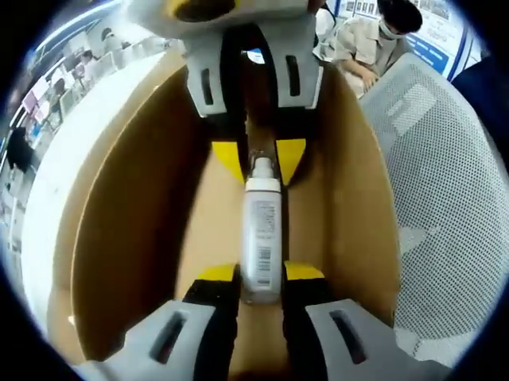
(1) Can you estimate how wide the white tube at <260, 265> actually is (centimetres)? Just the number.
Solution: 2.7
